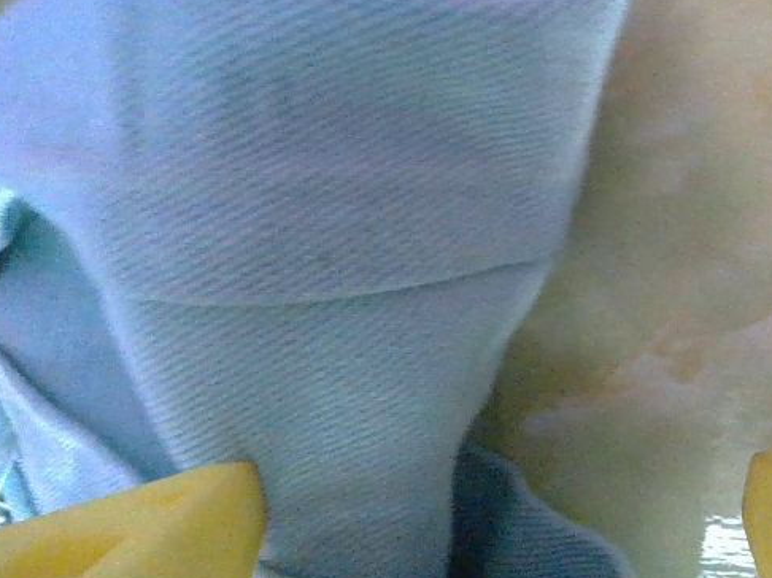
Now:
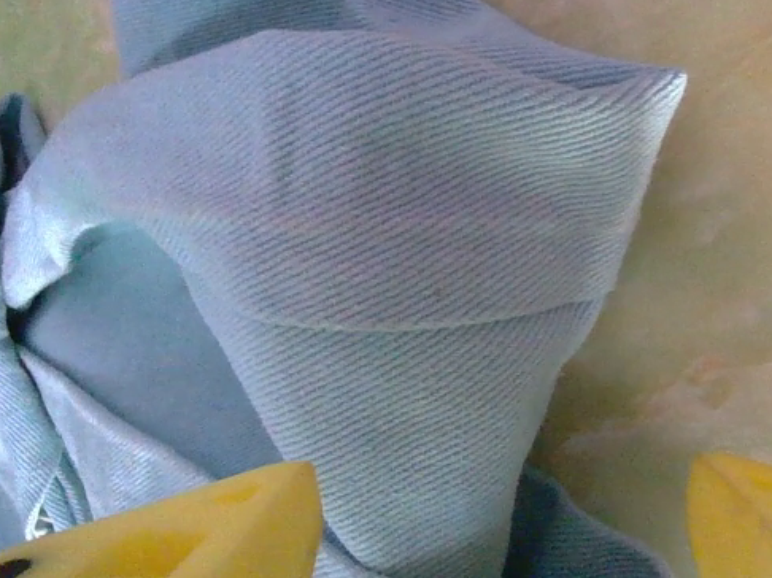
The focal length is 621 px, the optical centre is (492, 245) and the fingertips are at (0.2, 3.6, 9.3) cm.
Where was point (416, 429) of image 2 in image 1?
[316, 414]
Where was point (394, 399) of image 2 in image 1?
[287, 381]
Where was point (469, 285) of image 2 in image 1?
[364, 246]
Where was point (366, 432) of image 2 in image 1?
[258, 419]
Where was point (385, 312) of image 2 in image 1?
[261, 282]
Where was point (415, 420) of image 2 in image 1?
[314, 403]
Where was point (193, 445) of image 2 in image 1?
[121, 432]
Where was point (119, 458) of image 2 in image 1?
[49, 446]
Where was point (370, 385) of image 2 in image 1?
[257, 366]
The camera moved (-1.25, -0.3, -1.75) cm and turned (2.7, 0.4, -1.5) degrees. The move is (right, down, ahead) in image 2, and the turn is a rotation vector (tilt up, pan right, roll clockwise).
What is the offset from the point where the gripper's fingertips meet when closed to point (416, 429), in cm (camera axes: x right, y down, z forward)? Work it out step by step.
Match in image 1: (316, 414)
Lens distortion: small
Without the rotation = (316, 414) rotated by (-2.7, -0.4, 1.5) degrees = (304, 441)
Parallax in x = 304 - 416 = -112 px
Pixels from centre = 304 - 492 = -188 px
Depth = (focal length * move right - pixels from centre * move ahead) / parallax = (621 * (-1.25) - (-188) * (-1.75)) / (-112) = (-776.25 - 329) / (-112) = -1105.25 / (-112) = 9.9 cm
Right of the camera = (x - centre x) * depth / focal length = (416 - 492) * 9.9 / 621 = -1.2 cm
Down from the camera = (y - centre y) * depth / focal length = (429 - 245) * 9.9 / 621 = 2.9 cm
Offset = (right, down, depth) - fingertips = (-1.2, 2.9, 9.9) - (0.2, 3.6, 9.3) = (-1.4, -0.7, 0.6) cm
Is that point where the fingertips would close? maybe
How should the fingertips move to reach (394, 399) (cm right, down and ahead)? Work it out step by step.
Match in image 1: (287, 381)
Lens distortion: small
Without the rotation = (287, 381) rotated by (-2.7, -0.4, 1.5) degrees = (276, 407)
Parallax in x = 276 - 394 = -118 px
Pixels from centre = 276 - 492 = -216 px
Depth = (focal length * move right - pixels from centre * move ahead) / parallax = (621 * (-1.25) - (-216) * (-1.75)) / (-118) = (-776.25 - 378) / (-118) = -1154.25 / (-118) = 9.8 cm
Right of the camera = (x - centre x) * depth / focal length = (394 - 492) * 9.8 / 621 = -1.5 cm
Down from the camera = (y - centre y) * depth / focal length = (399 - 245) * 9.8 / 621 = 2.4 cm
Offset = (right, down, depth) - fingertips = (-1.5, 2.4, 9.8) - (0.2, 3.6, 9.3) = (-1.7, -1.2, 0.5) cm
Is that point where the fingertips would close? maybe
